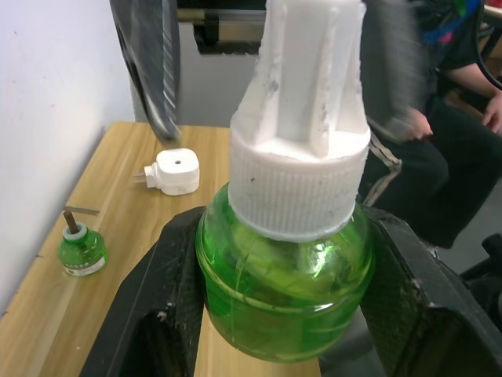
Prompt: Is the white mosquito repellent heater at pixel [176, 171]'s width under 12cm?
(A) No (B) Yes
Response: (B)

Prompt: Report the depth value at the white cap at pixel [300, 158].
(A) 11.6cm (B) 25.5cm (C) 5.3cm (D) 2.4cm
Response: (C)

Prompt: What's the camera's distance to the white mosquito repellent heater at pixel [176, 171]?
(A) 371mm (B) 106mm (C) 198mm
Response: (A)

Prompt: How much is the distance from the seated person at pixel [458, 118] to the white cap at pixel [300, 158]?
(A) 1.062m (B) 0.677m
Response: (A)

